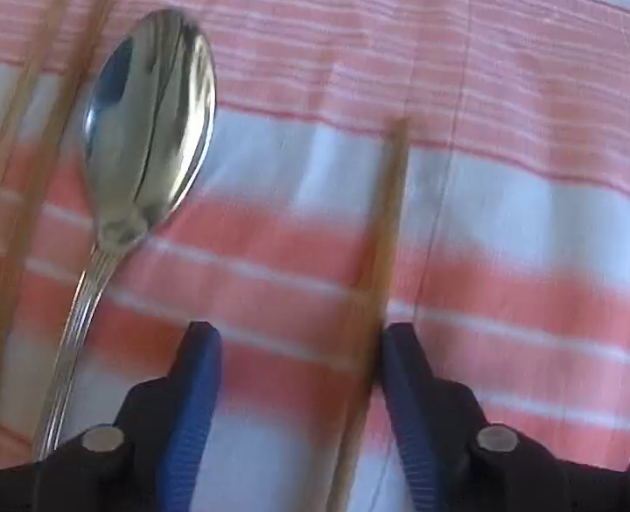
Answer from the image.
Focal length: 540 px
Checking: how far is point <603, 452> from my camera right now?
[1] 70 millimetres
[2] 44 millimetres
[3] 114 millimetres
[3] 114 millimetres
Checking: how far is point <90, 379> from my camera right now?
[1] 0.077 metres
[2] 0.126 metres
[2] 0.126 metres
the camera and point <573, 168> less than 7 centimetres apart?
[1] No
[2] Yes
[1] No
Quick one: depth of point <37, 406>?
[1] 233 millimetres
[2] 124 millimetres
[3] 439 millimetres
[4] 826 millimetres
[2] 124 millimetres
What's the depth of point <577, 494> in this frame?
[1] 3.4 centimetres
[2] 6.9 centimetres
[2] 6.9 centimetres
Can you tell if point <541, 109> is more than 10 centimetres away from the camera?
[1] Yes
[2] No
[1] Yes
